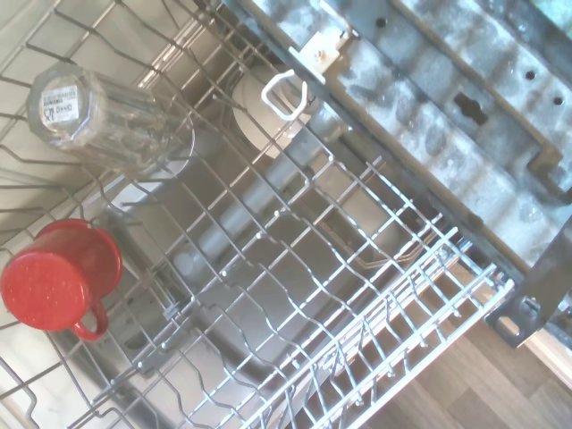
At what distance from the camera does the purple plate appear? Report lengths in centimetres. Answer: I can't spot any purple plate.
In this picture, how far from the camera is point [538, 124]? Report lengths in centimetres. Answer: about 27.4 centimetres
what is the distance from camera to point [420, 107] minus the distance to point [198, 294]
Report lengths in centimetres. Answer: about -26.6 centimetres
